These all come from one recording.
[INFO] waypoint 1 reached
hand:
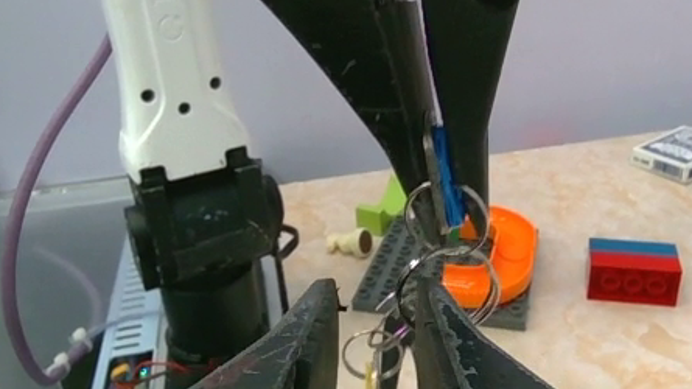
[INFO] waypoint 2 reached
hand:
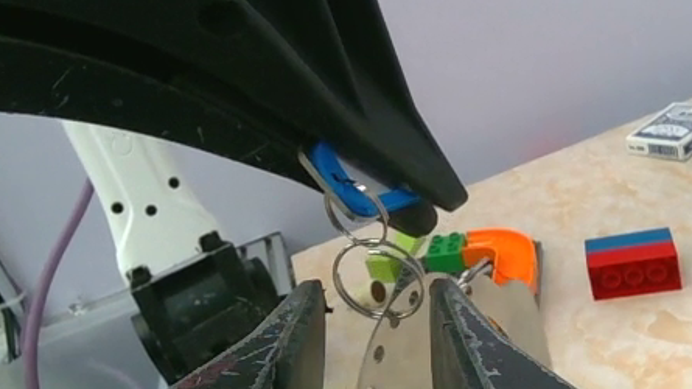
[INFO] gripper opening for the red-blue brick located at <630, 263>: 6.2 cm.
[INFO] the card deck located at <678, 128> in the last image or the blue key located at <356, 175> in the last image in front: The blue key.
